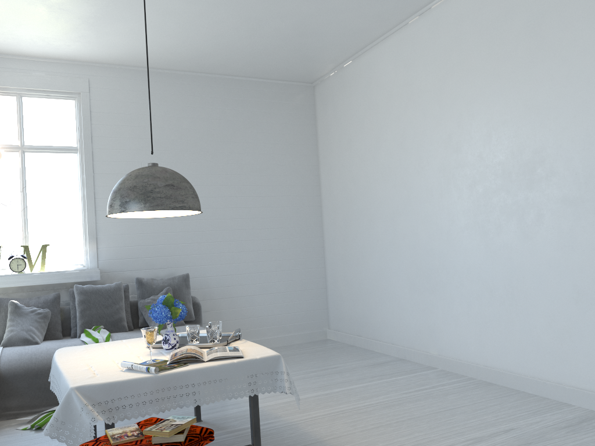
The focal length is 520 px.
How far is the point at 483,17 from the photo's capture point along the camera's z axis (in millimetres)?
4588

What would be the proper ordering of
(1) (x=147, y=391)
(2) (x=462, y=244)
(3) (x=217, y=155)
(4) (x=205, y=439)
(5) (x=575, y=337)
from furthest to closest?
(3) (x=217, y=155)
(2) (x=462, y=244)
(5) (x=575, y=337)
(1) (x=147, y=391)
(4) (x=205, y=439)

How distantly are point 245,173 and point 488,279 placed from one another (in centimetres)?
356

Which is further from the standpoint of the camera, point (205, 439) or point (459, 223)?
point (459, 223)

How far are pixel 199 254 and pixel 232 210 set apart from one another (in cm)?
73

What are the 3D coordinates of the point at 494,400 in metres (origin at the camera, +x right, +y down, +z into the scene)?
(1.58, 1.35, 4.13)

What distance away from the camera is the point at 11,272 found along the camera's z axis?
5.51 metres

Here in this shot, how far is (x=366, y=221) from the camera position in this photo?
21.0 ft

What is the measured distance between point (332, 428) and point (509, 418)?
4.18 ft

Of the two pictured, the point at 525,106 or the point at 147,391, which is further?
the point at 525,106

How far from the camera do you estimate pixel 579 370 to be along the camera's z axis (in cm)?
389

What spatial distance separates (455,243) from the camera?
502 centimetres

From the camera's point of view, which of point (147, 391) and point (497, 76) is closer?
point (147, 391)

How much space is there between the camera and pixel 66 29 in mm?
5247

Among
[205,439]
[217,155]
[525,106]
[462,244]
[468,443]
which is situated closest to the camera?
[205,439]

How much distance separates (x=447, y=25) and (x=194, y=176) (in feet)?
11.4

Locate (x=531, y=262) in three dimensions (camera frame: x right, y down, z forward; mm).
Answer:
(1926, 250, 4232)

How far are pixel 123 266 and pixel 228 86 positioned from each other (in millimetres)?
2735

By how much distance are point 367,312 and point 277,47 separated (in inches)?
133

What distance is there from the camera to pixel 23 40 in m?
5.44

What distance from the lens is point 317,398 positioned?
450 cm

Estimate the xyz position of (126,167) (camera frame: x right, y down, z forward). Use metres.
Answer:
(-2.09, -0.79, 6.29)

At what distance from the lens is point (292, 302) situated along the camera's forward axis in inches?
282
